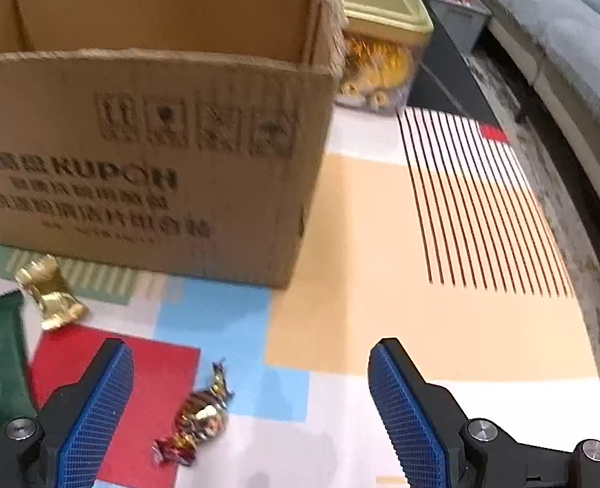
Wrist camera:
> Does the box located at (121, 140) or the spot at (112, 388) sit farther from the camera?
box located at (121, 140)
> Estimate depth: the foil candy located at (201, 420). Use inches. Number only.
7.4
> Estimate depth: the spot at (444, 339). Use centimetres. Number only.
25.7
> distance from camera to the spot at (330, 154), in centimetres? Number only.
35.2
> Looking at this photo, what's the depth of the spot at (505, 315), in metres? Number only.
0.276
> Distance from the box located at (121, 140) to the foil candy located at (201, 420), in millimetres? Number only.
134
